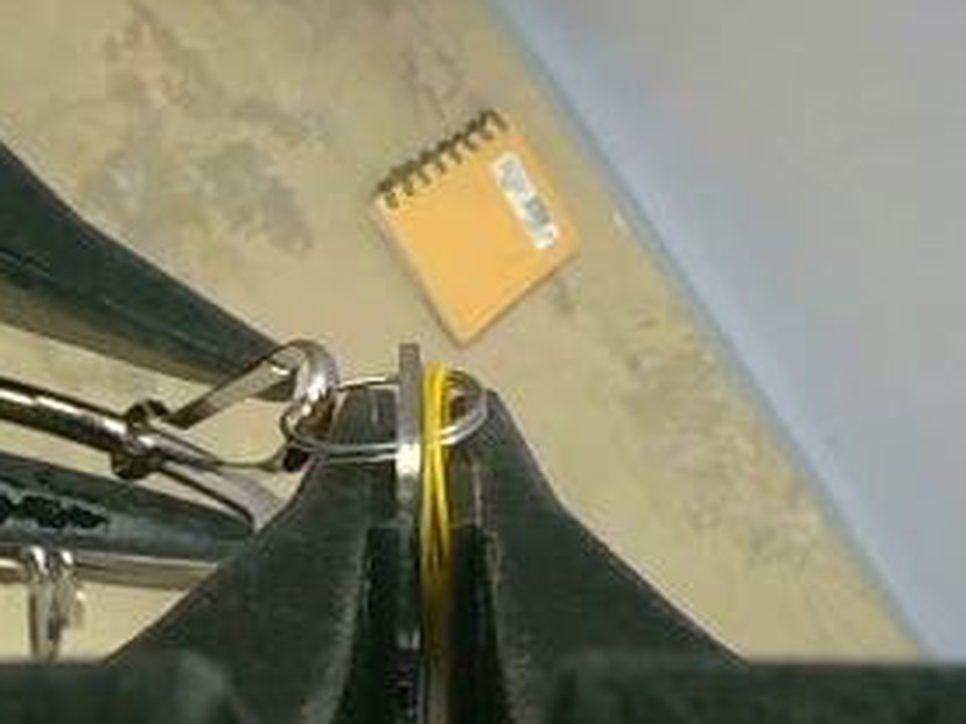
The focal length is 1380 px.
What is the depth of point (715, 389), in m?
0.757
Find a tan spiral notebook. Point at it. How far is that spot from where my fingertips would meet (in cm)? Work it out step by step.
Where the fingertips would meet: pixel (425, 412), depth ≈ 15.0 cm
Tan spiral notebook: pixel (470, 211), depth ≈ 67.3 cm
Ahead = object depth - fingertip depth = 67.3 - 15.0 = 52.3 cm
Right of the fingertips ≈ 1.8 cm
Down from the fingertips ≈ -4.3 cm
Straight-line distance = √(ahead² + right² + down²) = √(52.3² + 1.8² + (-4.3)²) = 52.5 cm
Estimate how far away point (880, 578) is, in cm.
79.5
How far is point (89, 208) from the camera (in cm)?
56.4
